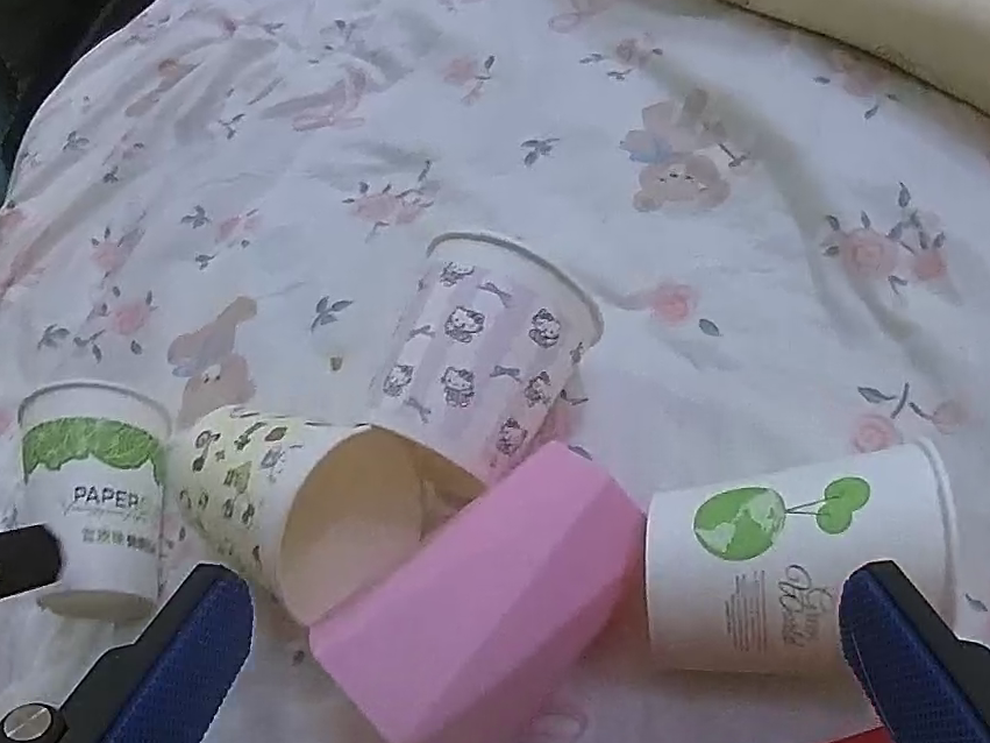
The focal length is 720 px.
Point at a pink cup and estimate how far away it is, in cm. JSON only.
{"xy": [479, 617], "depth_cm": 18.1}
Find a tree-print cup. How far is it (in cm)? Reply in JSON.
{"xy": [795, 571], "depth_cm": 16.8}
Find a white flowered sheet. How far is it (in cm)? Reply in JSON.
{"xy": [806, 315], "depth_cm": 27.2}
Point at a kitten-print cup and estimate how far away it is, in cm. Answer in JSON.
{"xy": [485, 349], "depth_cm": 22.1}
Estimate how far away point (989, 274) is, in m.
0.248
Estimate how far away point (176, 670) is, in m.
0.084
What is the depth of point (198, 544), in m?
0.266
